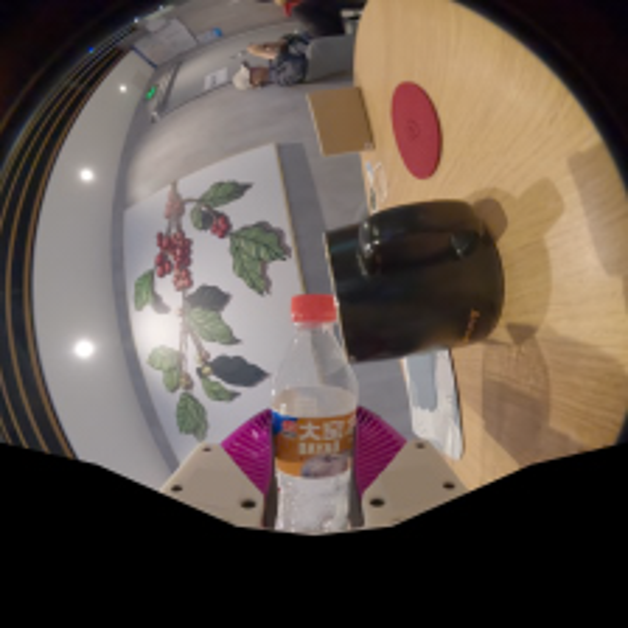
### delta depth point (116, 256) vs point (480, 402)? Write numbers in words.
One hundred twenty-one centimetres.

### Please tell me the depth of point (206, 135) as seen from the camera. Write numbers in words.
One hundred twenty-two centimetres.

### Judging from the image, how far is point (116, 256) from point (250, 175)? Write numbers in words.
One hundred twenty-one centimetres.

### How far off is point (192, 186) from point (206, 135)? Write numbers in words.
Forty-four centimetres.

